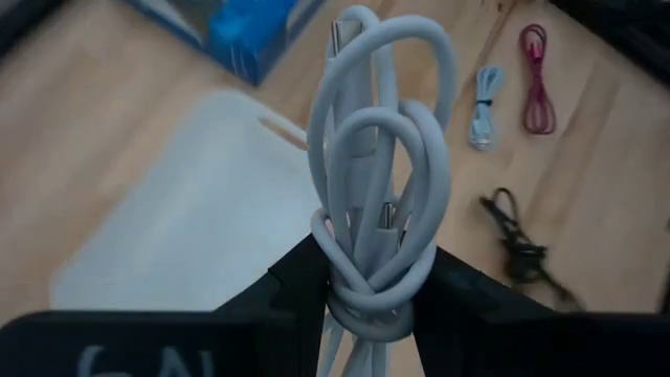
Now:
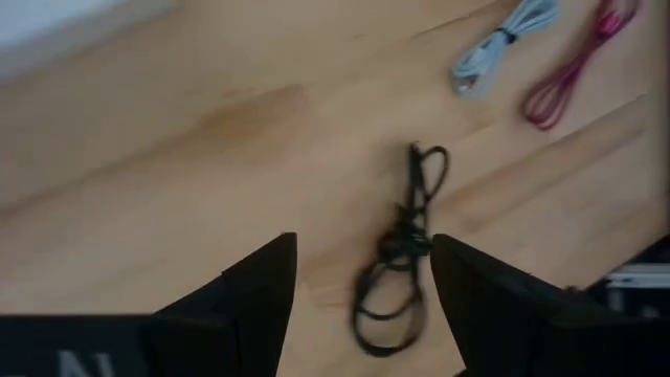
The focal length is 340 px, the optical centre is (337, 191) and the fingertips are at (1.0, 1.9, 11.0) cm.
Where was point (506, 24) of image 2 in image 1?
[479, 97]
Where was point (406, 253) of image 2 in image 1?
[530, 267]
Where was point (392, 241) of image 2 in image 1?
[515, 265]
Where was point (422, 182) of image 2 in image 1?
[504, 216]
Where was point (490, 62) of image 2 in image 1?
[488, 122]
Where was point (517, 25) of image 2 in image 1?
[486, 92]
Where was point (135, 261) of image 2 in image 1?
out of view
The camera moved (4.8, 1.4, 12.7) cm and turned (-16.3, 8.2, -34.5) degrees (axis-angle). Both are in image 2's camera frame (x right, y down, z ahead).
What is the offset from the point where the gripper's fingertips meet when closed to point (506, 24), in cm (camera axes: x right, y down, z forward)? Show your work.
In image 1: (479, 97)
Lens distortion: small
Corrected for the turn = (479, 97) rotated by (16.3, -8.2, 34.5) degrees = (493, 88)
Parallax in y = 88 - 24 = 64 px
Pixels from centre = 88 - 191 = -103 px
Depth = (focal length * move down - pixels from centre * move ahead) / parallax = (340 * 1.4 - (-103) * 12.7) / 64 = (476 - (-1308.1)) / 64 = 1784.1 / 64 = 27.9 cm
Right of the camera: about 14.0 cm
Down from the camera: about -13.9 cm
Offset = (right, down, depth) - fingertips = (14.0, -13.9, 27.9) - (1.0, 1.9, 11.0) = (13.0, -15.8, 16.9) cm
Between the fingers? no
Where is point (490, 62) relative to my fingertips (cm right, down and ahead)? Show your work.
In image 1: (488, 122)
Lens distortion: small
Corrected for the turn = (488, 122) rotated by (16.3, -8.2, 34.5) degrees = (483, 114)
Parallax in y = 114 - 62 = 52 px
Pixels from centre = 114 - 191 = -77 px
Depth = (focal length * move down - pixels from centre * move ahead) / parallax = (340 * 1.4 - (-77) * 12.7) / 52 = (476 - (-977.9)) / 52 = 1453.9 / 52 = 28.0 cm
Right of the camera: about 12.7 cm
Down from the camera: about -10.7 cm
Offset = (right, down, depth) - fingertips = (12.7, -10.7, 28.0) - (1.0, 1.9, 11.0) = (11.7, -12.6, 17.0) cm
Between the fingers? no
